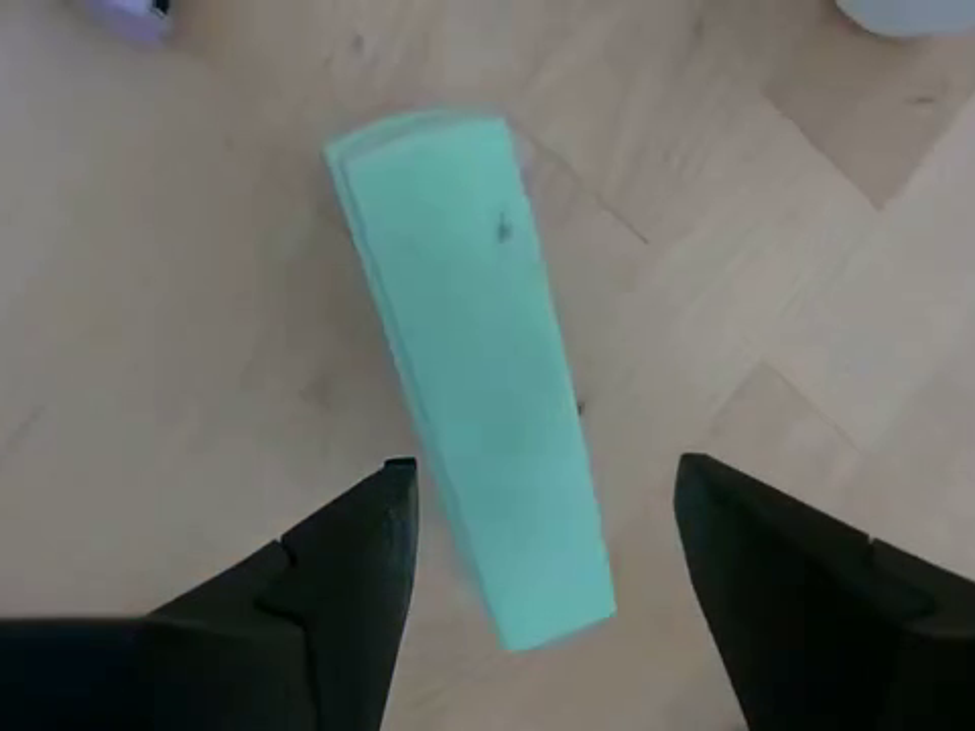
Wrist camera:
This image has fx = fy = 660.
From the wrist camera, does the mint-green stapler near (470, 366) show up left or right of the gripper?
left

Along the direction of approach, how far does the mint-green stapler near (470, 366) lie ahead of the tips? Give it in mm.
16

